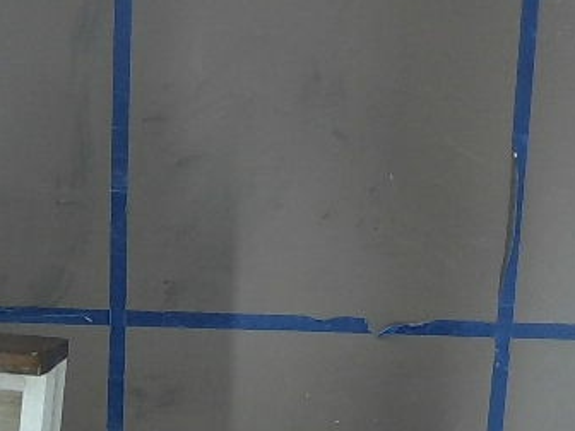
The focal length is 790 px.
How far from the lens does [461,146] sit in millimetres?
491

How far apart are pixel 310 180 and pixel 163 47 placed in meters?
0.117

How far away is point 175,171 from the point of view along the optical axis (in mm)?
472

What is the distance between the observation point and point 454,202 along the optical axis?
0.492 meters

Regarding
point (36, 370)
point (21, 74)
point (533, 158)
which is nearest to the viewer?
point (36, 370)

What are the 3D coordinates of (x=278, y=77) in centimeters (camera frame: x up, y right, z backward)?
(8.1, -0.6, -47.6)

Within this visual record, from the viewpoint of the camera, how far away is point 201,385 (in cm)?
48.0

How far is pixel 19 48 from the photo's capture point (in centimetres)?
45.7

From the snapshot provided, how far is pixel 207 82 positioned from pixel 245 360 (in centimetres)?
16.9

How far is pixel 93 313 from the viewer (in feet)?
1.544

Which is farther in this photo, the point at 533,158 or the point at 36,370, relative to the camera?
the point at 533,158

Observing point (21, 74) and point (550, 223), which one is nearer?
point (21, 74)

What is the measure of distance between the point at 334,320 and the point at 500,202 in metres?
0.123

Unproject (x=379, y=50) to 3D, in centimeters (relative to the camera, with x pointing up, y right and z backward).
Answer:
(9.7, 5.3, -48.2)

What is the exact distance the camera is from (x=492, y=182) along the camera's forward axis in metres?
0.494

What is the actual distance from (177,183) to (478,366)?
0.218m

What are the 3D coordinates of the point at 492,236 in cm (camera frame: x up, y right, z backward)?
(-1.4, 12.4, -49.6)

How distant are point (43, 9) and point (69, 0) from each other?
0.016m

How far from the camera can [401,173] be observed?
48.8cm

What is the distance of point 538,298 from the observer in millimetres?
502

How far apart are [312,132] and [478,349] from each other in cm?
17.0

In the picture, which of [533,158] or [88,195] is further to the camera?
[533,158]

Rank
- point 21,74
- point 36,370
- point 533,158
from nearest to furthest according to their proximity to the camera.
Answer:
point 36,370, point 21,74, point 533,158
